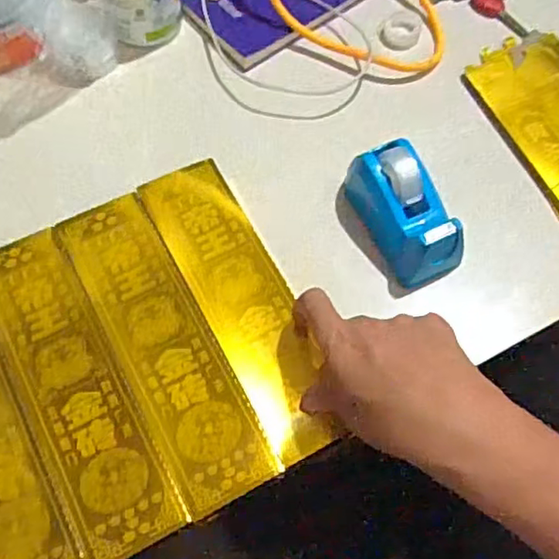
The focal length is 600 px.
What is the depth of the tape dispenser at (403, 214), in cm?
48.5
